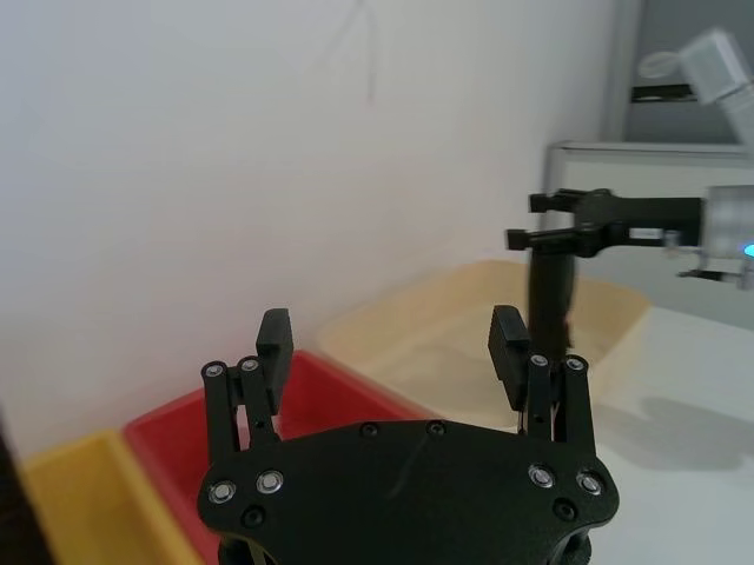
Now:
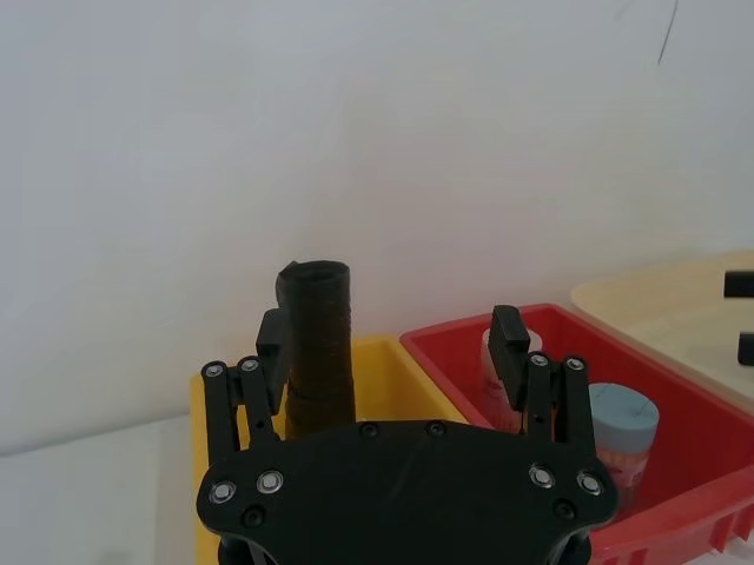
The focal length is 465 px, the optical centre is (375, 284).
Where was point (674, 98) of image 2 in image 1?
[389, 141]
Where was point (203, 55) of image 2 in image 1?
out of view
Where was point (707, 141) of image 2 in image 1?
[427, 178]
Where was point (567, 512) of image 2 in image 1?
on the gripper
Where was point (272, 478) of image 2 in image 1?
on the gripper
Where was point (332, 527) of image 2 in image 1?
on the gripper
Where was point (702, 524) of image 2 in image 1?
out of view
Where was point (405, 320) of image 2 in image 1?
[132, 400]
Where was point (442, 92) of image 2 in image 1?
[129, 145]
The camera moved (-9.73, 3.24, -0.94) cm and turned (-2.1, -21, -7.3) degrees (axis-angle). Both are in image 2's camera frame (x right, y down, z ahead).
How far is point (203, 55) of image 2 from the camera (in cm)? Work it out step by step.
Match in image 1: out of view, so can't triangulate
Depth ≈ 34.5 cm
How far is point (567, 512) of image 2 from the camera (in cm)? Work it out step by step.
Match in image 1: it moves with the camera, so can't triangulate
Depth ≈ 10.0 cm
